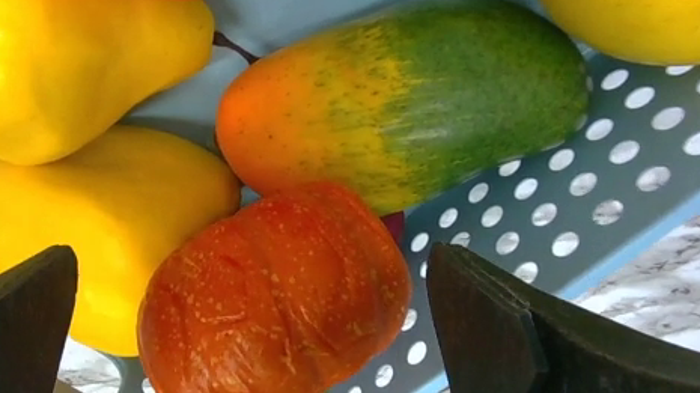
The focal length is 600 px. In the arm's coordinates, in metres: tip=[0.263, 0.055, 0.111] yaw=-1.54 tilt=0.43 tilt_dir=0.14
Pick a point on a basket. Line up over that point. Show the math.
Basket: pixel (562, 216)
Where the gripper would land: (251, 254)
Offset right in the image ~ 0.095 m
Offset up in the image ~ -0.009 m (measured parallel to the ground, though from here the point appears above the landing spot)
Image right, in the arm's axes = (cos(yaw), sin(yaw)) = (cos(-1.54), sin(-1.54)) = (0.031, -1.000)
Image up, in the arm's axes = (-sin(yaw), cos(yaw)) = (1.000, 0.031)
Move = offset right * image right + offset up * image up = 0.095 * (0.031, -1.000) + (-0.009) * (1.000, 0.031) = (-0.006, -0.095) m
Target = tip + move = (0.263, 0.055) + (-0.006, -0.095) = (0.257, -0.040) m
Distance to move = sqrt((-0.006)**2 + (-0.095)**2) = 0.095 m
Lined up to begin with (within 0.02 m)? 0.095 >= 0.02, so no
